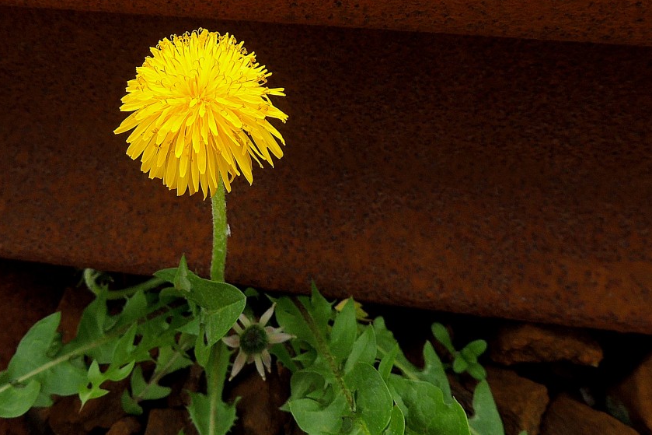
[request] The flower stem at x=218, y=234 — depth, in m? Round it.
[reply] 0.16 m.
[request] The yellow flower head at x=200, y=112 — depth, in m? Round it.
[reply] 0.13 m.
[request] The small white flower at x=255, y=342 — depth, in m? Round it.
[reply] 0.19 m.
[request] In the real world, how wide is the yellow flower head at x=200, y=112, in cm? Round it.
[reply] 4 cm.
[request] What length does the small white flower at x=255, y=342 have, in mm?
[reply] 26 mm.
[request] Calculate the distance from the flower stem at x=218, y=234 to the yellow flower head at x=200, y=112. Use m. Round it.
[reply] 0.04 m.
